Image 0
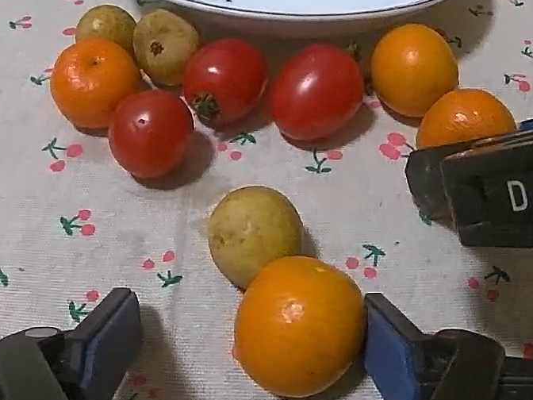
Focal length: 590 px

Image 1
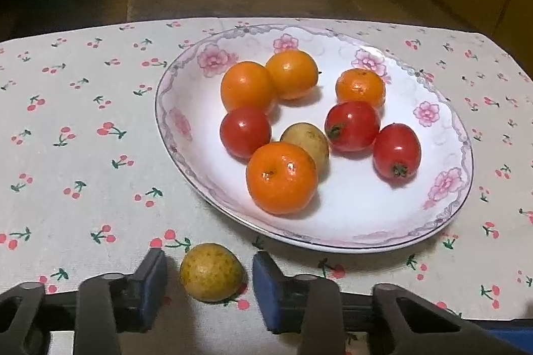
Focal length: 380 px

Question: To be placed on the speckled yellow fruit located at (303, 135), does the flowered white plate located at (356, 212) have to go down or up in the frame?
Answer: up

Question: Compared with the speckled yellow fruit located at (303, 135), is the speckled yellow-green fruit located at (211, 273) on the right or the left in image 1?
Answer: left

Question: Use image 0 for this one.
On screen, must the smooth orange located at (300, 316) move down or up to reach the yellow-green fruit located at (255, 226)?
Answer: up

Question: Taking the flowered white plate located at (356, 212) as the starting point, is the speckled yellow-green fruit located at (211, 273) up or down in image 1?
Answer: down

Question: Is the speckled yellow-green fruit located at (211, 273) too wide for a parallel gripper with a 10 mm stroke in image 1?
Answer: yes

